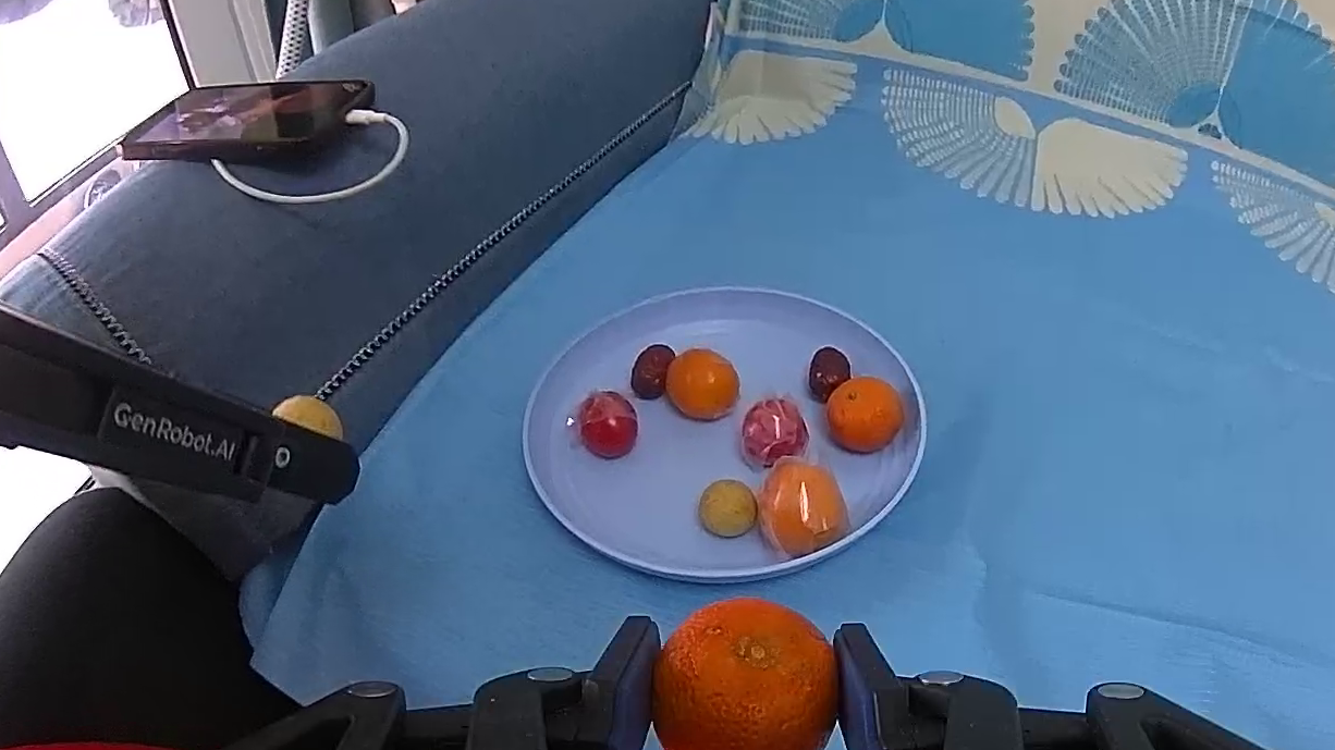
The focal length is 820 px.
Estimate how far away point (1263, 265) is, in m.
0.519
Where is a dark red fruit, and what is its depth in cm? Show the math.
Location: (605, 420)
Edges: (607, 391), (607, 458)
Span in pixels = 458 - 391 = 67 px
Real span ≈ 3.4 cm
Depth = focal length * real span / span in pixels = 820 * 3.4 / 67 = 41.6 cm
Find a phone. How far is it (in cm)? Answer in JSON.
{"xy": [224, 120], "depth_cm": 36.9}
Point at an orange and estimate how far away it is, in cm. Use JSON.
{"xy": [745, 680], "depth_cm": 12.4}
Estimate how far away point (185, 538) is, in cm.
33.6
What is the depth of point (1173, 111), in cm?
60.0
